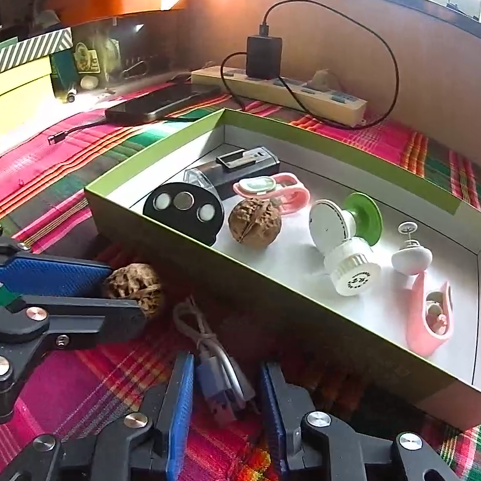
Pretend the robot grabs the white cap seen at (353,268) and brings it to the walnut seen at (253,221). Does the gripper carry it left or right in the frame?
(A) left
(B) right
A
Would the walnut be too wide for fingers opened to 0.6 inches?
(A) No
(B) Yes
B
